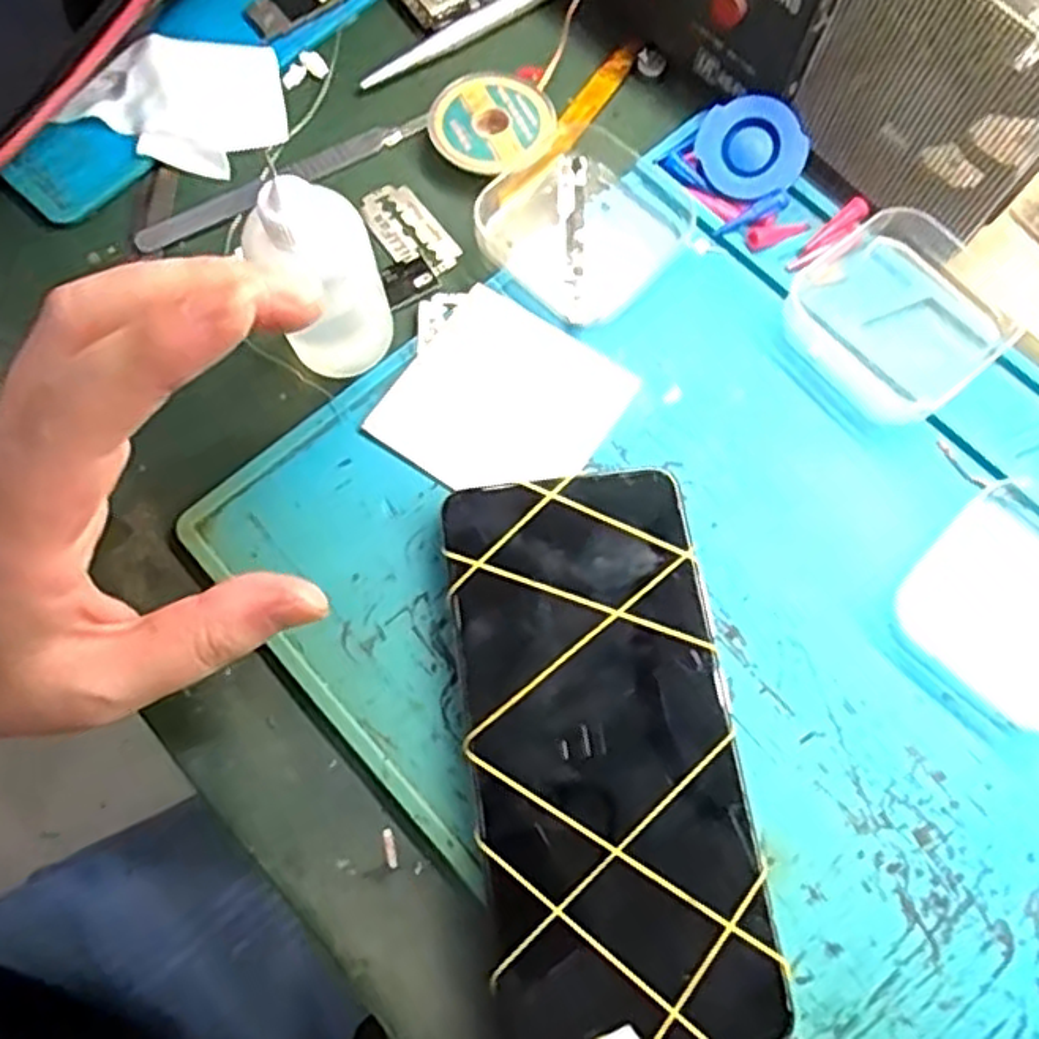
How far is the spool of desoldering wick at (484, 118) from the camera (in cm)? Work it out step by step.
Endpoints: (426, 124), (557, 124)
True size ≈ 4.8 cm
Apparent size = 557 − 426 = 131 px
Focal length ≈ 880 px
Distance = focal length × true size ÷ apparent size = 880 × 4.8 ÷ 131 = 32.2 cm
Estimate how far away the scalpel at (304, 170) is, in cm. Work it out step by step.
Endpoints: (134, 247), (427, 118)
True size ≈ 11.8 cm
Apparent size = √((427 − 134)² + (247 − 118)²) = 320 px
Distance = focal length × true size ÷ apparent size = 880 × 11.8 ÷ 320 = 32.5 cm
